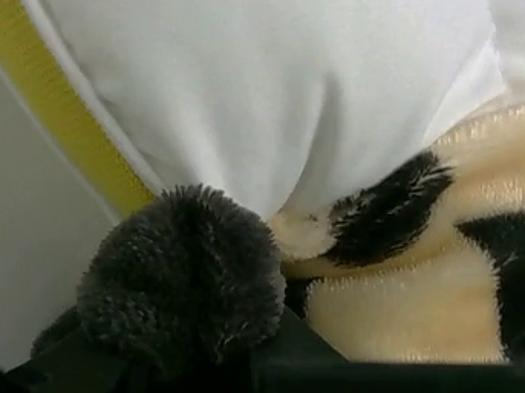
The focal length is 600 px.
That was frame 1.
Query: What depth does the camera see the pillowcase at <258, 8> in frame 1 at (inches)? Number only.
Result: 5.0
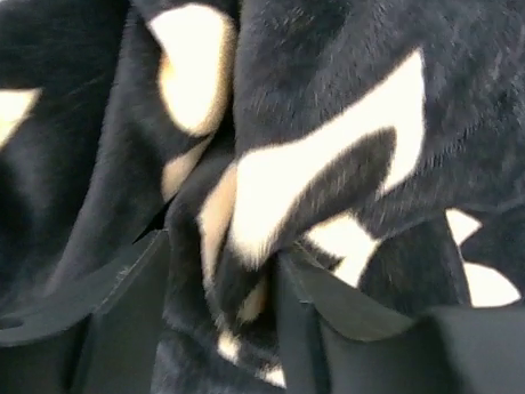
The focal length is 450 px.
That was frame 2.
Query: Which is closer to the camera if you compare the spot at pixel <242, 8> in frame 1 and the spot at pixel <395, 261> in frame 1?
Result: spot at pixel <242, 8> in frame 1
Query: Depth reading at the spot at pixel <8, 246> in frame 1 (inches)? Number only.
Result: 5.9
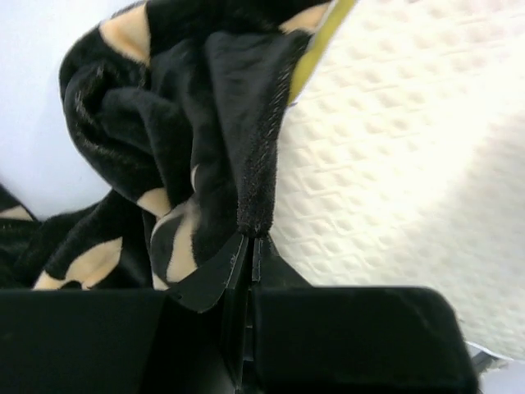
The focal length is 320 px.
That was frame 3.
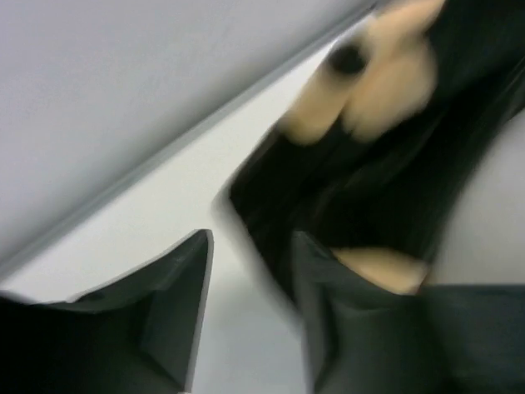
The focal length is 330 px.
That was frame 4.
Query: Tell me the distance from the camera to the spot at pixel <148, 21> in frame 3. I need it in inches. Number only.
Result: 8.3
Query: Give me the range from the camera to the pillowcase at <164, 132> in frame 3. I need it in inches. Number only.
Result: 7.7
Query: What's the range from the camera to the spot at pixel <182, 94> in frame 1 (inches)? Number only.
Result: 5.0
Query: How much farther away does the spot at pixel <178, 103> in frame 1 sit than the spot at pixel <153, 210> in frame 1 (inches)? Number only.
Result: 1.2
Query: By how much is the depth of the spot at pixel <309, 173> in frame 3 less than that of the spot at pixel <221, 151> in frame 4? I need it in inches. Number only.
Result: 18.6
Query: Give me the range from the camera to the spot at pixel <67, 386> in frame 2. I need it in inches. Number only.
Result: 2.4
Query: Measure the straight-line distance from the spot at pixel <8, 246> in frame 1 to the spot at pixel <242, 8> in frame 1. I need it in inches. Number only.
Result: 3.3
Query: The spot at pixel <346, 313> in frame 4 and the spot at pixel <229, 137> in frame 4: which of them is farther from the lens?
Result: spot at pixel <229, 137> in frame 4
